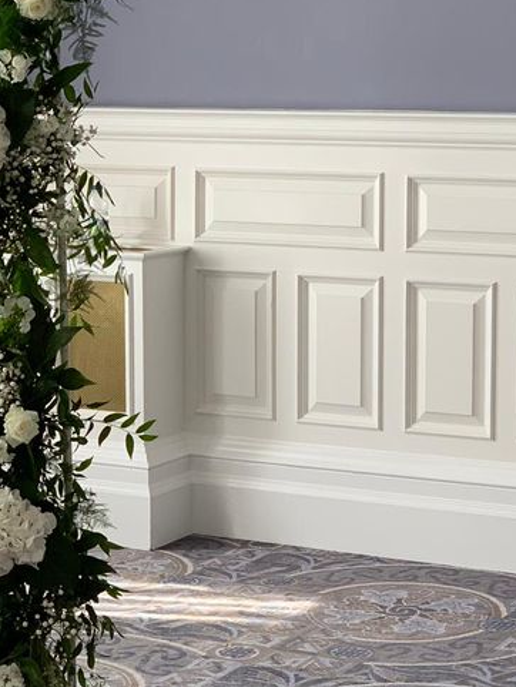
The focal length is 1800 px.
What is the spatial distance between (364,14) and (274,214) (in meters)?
0.72

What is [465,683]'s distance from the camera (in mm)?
4542

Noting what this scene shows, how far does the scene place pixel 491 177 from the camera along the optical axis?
217 inches

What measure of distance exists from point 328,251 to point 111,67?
3.48 ft

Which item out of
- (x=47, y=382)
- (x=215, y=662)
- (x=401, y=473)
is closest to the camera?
(x=47, y=382)

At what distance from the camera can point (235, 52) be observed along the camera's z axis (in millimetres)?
5982

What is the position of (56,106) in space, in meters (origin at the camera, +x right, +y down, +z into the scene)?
(-0.43, -0.50, 3.80)

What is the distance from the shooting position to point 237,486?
6.02 m

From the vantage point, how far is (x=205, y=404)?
20.0ft

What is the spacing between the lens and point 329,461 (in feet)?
19.2

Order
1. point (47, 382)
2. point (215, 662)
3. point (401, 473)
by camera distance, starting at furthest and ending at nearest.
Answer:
1. point (401, 473)
2. point (215, 662)
3. point (47, 382)

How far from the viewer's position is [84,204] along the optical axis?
12.9 feet

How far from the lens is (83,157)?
6.29 m

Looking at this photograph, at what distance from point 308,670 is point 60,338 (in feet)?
4.31

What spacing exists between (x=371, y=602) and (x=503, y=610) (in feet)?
1.28

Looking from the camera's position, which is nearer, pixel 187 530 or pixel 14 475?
pixel 14 475

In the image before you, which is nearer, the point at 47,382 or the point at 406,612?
the point at 47,382

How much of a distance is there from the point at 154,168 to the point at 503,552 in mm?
1748

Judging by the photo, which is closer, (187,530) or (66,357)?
(66,357)

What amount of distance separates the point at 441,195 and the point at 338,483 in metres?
1.00

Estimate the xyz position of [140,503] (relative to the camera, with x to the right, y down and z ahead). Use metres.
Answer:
(-0.38, 0.52, 5.90)

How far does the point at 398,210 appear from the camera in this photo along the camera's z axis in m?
5.69

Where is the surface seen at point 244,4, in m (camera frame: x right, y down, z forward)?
(-0.05, -1.13, 5.94)
